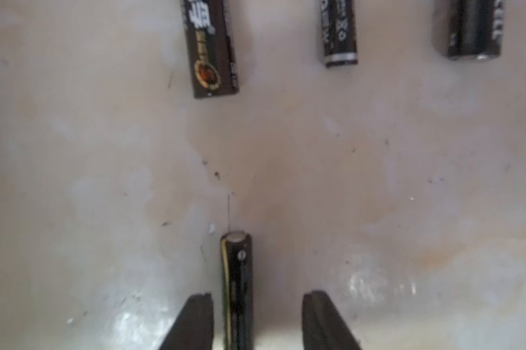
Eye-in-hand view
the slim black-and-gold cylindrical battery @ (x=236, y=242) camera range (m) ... 0.10
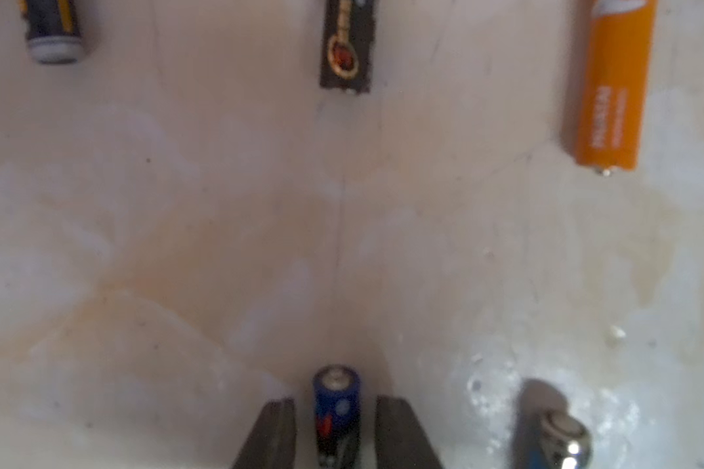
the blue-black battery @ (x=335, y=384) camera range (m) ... 0.09
